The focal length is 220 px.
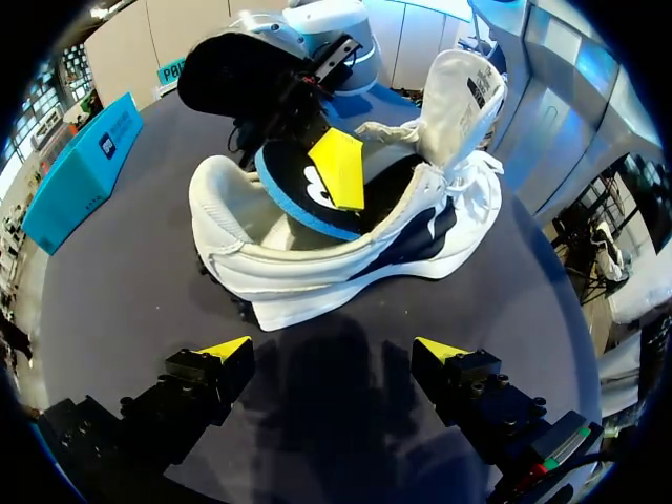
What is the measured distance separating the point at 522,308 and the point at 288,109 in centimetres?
28.6

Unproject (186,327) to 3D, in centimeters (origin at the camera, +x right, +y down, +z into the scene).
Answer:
(-13.4, 6.3, 16.1)

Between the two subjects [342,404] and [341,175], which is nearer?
[341,175]

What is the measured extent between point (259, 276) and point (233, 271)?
1.5 centimetres

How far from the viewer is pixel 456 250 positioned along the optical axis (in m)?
0.17

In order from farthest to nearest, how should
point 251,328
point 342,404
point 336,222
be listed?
point 251,328
point 342,404
point 336,222

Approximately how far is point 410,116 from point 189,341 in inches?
18.61

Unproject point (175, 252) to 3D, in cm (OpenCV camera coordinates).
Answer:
(-17.1, -0.5, 19.6)

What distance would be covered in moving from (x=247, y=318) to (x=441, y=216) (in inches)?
6.68

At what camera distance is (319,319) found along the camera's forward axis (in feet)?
0.56

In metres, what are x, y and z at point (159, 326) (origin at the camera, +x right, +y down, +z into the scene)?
(-0.170, 0.067, 0.158)

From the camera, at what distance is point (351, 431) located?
13.0 centimetres

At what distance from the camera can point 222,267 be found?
0.341 ft

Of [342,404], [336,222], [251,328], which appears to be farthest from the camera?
[251,328]

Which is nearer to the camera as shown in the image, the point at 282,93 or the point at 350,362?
the point at 282,93

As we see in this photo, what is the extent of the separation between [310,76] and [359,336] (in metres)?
0.19

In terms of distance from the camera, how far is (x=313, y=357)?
0.517 feet

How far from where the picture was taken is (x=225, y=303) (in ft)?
0.57

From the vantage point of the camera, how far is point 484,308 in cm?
17.6

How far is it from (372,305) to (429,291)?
2.18 inches

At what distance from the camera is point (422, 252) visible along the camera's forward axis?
0.495 ft

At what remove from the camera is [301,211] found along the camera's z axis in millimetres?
88

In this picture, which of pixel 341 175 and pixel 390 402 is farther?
pixel 390 402
